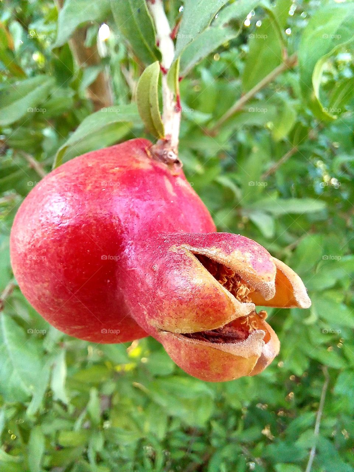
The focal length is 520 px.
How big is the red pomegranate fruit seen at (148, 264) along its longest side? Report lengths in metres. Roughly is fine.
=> 0.08 m
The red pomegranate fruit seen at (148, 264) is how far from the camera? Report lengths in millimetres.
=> 141 mm
